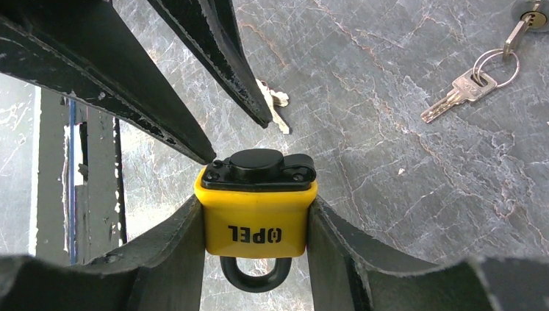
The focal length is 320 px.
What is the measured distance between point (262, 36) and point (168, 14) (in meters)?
0.185

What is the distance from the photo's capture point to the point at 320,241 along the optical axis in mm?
104

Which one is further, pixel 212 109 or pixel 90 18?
pixel 212 109

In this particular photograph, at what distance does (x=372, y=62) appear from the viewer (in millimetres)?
216

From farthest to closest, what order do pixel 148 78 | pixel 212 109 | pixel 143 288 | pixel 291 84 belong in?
pixel 212 109
pixel 291 84
pixel 148 78
pixel 143 288

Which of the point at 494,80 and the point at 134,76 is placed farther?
the point at 494,80

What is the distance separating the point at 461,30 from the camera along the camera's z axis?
199mm

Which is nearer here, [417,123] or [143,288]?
[143,288]

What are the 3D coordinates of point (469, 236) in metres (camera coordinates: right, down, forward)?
(0.104, 0.043, 0.171)

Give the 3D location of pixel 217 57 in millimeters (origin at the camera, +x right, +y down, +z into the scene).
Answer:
(-18, -30, 98)

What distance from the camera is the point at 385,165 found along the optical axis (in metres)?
0.197

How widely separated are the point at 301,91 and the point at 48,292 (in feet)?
0.689

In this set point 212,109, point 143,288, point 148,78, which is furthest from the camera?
point 212,109

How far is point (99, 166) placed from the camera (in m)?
0.300

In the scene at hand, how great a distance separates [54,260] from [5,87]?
0.886 ft

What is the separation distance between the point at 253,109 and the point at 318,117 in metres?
0.113

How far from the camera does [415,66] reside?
0.205m

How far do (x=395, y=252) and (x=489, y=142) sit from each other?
13.4 cm

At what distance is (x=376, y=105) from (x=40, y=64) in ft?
0.591

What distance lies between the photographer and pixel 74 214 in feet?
0.972

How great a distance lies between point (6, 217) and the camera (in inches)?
13.25

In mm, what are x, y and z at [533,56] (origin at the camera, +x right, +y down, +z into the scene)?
(142, -54, 181)

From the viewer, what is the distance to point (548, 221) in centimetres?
16.0
